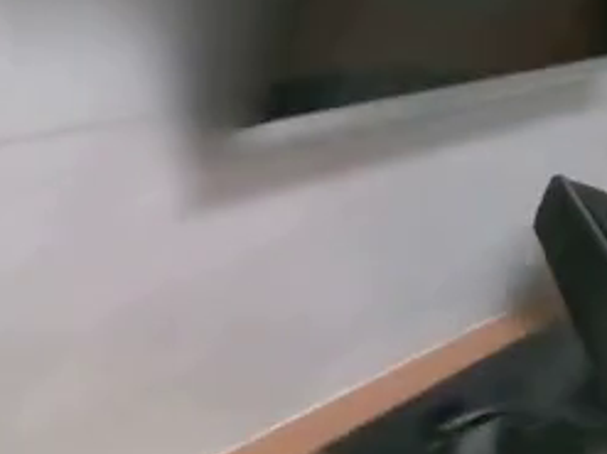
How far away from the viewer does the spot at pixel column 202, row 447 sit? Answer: 36.6 inches
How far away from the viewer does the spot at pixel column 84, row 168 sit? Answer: 29.3 inches
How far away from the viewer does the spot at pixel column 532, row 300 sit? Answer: 57.0 inches
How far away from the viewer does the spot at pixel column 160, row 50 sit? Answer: 30.7 inches
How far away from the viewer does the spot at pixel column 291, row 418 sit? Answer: 40.9 inches
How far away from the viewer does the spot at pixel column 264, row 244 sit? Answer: 37.0 inches
